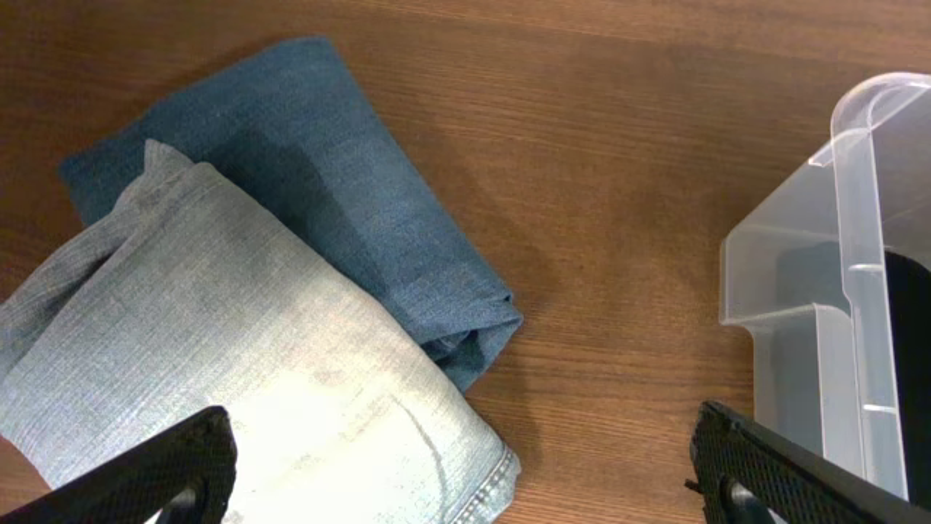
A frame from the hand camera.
the blue cloth at pixel (277, 121) lateral position vs fingertips:
left by 116 mm
the container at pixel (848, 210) lateral position vs fingertips:
right by 145 mm
Fingers up or down in cam image for the blue cloth at pixel (277, 121):
up
